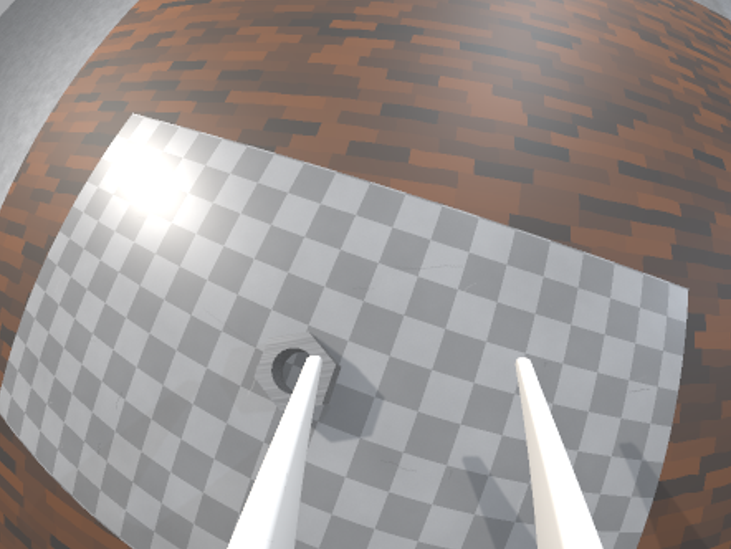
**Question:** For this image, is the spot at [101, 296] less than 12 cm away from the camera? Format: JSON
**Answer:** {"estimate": false}

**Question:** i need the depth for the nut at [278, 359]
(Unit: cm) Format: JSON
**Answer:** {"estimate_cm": 19.9}

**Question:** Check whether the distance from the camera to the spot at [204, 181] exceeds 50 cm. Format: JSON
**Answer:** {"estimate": false}

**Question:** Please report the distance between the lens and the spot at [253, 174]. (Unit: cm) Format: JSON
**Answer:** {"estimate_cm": 25.1}

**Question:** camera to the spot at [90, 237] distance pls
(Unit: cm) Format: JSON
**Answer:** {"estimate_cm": 24.8}

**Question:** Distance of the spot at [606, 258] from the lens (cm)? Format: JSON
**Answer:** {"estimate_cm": 21.4}

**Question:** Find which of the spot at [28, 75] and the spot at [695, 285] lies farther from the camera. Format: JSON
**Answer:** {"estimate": "spot at [28, 75]"}

